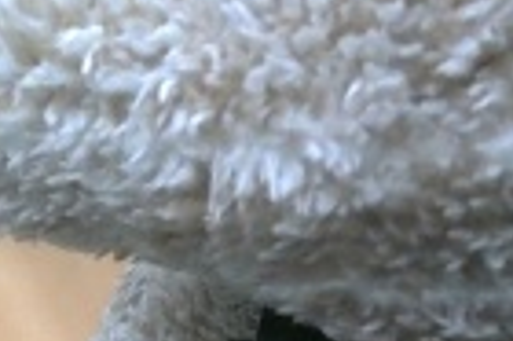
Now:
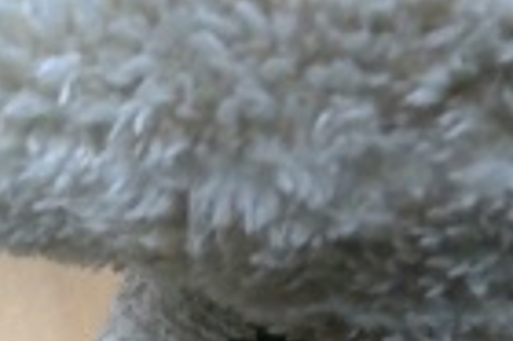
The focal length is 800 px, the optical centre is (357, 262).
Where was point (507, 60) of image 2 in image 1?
moved
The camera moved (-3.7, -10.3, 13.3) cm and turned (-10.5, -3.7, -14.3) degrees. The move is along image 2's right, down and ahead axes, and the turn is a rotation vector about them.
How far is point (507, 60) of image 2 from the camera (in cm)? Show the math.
In image 1: it moved, so can't triangulate
Estimated depth ≈ 6.7 cm
